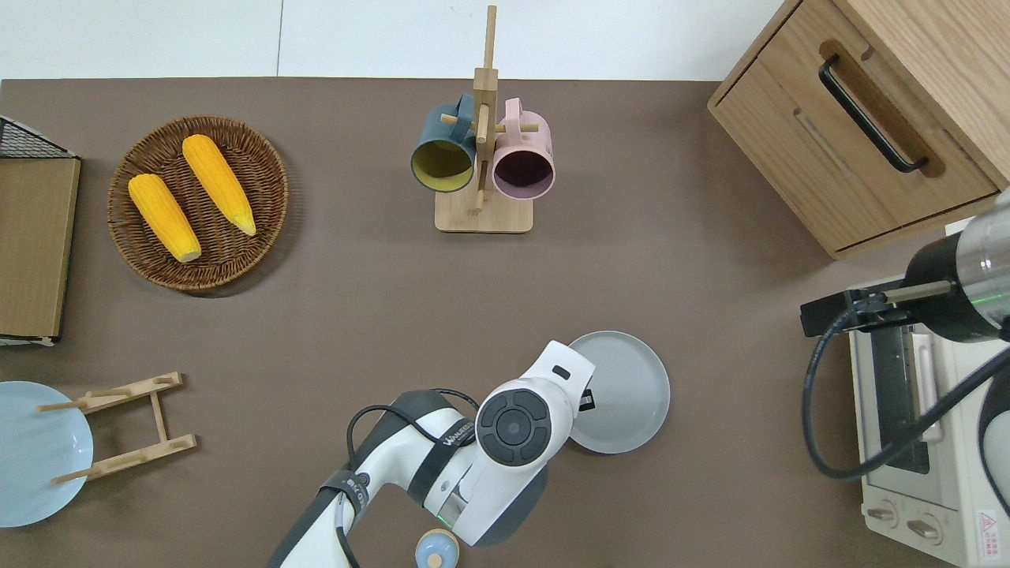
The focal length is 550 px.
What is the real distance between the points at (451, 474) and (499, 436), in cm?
7.6
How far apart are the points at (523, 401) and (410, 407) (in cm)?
12.8
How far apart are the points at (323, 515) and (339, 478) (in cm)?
3.8
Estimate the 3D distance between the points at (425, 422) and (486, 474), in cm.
8.8
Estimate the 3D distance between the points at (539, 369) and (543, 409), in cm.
14.1
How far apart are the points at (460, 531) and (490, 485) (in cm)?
6.5
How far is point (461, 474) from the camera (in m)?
0.532
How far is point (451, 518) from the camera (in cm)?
53.1
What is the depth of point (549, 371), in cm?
64.2
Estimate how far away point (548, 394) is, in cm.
52.8
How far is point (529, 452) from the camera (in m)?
0.491
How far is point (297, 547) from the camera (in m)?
0.433
